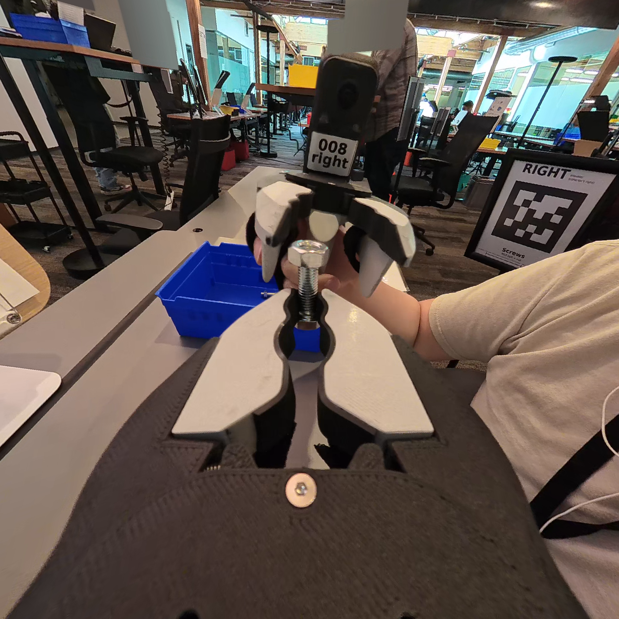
> Which sits in front relative to the camera, the point at 55,144 or the grey table at 83,338?
A. the grey table at 83,338
B. the point at 55,144
A
> Which sits in front relative to the camera, the silver bolt at 307,288 or the point at 23,43?
A. the silver bolt at 307,288
B. the point at 23,43
A
> Which sits in front relative to the camera, the hex nut at 308,253 or the point at 556,440?
A. the point at 556,440
B. the hex nut at 308,253
B
> Which sits in front relative to the camera, the point at 258,256 or the point at 104,64?
A. the point at 258,256
B. the point at 104,64
A
